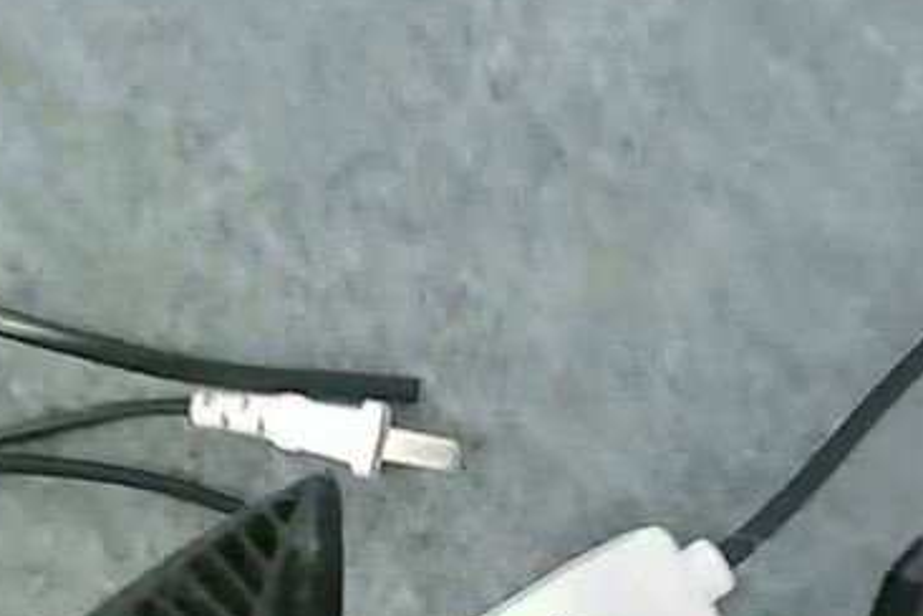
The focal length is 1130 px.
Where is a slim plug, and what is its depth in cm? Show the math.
Position in the image: (319, 432)
Endpoints: (201, 427), (457, 444)
Span in pixels = √((457 − 201)² + (444 − 427)²) = 257 px
Physical span ≈ 5.4 cm
Depth = focal length × physical span ÷ span in pixels = 1130 × 5.4 ÷ 257 = 23.7 cm
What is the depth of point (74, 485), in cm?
22.6
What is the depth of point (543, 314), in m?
0.249
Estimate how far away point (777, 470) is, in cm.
24.8
